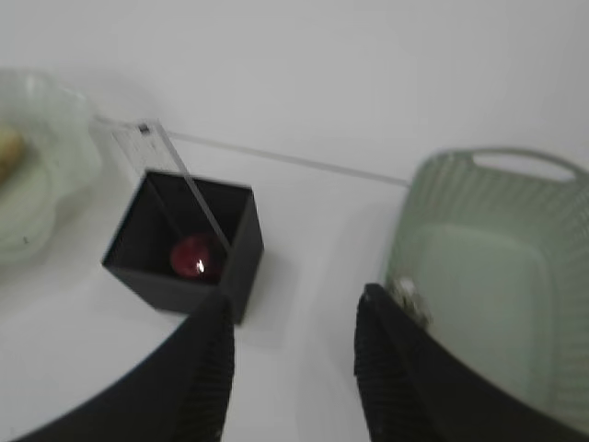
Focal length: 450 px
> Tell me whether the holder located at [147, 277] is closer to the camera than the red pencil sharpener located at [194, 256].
Yes
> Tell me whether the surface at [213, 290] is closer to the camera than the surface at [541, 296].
Yes
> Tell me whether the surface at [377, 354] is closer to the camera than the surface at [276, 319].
Yes
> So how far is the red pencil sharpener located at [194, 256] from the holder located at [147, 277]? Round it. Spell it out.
Seven centimetres
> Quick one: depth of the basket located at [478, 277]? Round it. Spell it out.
Thirty-seven centimetres
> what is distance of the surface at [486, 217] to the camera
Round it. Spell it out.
Thirty-seven centimetres
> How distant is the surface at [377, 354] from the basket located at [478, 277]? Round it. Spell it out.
Thirty centimetres
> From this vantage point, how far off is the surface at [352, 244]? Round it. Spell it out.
Thirty-eight centimetres
